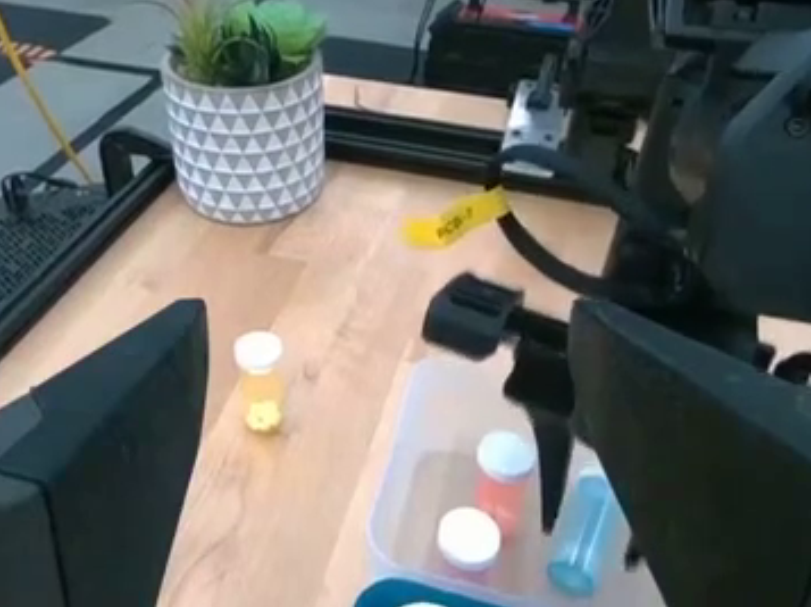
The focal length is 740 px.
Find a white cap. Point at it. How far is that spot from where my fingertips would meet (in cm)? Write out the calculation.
Where the fingertips would meet: pixel (394, 335), depth ≈ 11.0 cm
White cap: pixel (469, 537), depth ≈ 31.6 cm
Forward = object depth − fingertip depth = 31.6 − 11.0 = 20.6 cm
Right of the fingertips ≈ 5.2 cm
Down from the fingertips ≈ 12.4 cm
Straight-line distance = √(forward² + right² + down²) = √(20.6² + 5.2² + 12.4²) = 24.6 cm
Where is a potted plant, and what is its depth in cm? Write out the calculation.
Pixel: (241, 62)
Edge pixels: (240, 2), (251, 222)
Size in pixels = √((251 − 240)² + (222 − 2)²) = 220 px
Physical size ≈ 17.6 cm
Depth = focal length × physical size / size in pixels = 740 × 17.6 / 220 = 59.2 cm
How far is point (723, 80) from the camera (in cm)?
22.3
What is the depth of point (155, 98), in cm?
270.1
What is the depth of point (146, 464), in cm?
8.1
